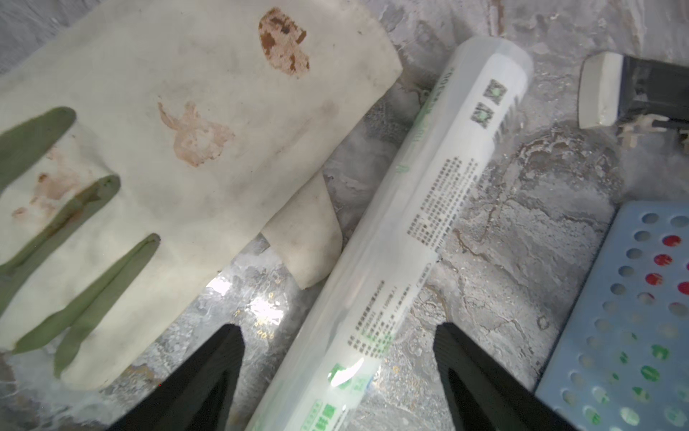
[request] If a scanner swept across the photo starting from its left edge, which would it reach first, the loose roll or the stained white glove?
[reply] the stained white glove
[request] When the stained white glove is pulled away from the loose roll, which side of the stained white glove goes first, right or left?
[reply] left
